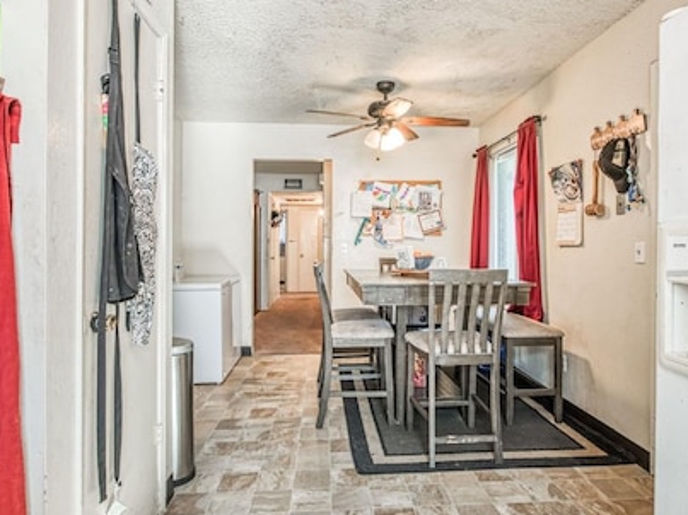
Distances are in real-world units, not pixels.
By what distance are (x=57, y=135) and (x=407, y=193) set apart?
4.13 meters

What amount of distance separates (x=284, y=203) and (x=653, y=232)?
9.19 m

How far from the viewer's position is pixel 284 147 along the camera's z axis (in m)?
5.17

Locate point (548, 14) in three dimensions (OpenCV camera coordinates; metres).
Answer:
(1.11, -1.32, 2.53)

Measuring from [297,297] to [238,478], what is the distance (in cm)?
802

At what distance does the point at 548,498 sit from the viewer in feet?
7.21

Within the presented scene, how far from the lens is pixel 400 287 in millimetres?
2862

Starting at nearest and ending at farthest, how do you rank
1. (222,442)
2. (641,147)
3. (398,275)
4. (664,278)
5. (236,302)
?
(664,278) < (641,147) < (222,442) < (398,275) < (236,302)

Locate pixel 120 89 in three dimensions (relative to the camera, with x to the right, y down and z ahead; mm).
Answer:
(-692, -533, 1654)

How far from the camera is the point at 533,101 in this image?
3730 millimetres

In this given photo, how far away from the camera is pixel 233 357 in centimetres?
484

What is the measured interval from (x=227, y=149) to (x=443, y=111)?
2180 mm

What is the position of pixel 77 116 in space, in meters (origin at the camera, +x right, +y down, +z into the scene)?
(-0.71, -0.38, 1.44)

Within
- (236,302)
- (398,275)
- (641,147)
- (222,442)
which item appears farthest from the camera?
(236,302)

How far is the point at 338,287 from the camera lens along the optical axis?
535 centimetres

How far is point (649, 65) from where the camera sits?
7.47 ft

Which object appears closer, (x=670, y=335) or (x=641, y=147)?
(x=670, y=335)

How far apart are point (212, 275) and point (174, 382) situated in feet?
8.73

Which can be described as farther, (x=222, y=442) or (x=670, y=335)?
(x=222, y=442)

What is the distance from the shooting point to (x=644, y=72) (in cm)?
232

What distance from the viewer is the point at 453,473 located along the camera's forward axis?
8.20 ft

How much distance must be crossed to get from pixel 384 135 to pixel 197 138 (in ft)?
7.56

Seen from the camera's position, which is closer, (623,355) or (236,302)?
(623,355)
